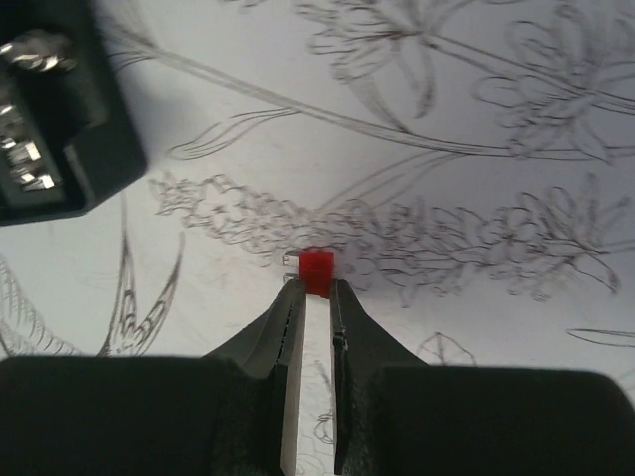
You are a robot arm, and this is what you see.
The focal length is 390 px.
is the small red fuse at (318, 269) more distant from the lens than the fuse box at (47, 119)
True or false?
True
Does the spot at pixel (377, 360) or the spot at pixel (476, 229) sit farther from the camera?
The spot at pixel (476, 229)
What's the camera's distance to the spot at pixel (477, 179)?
12.7cm
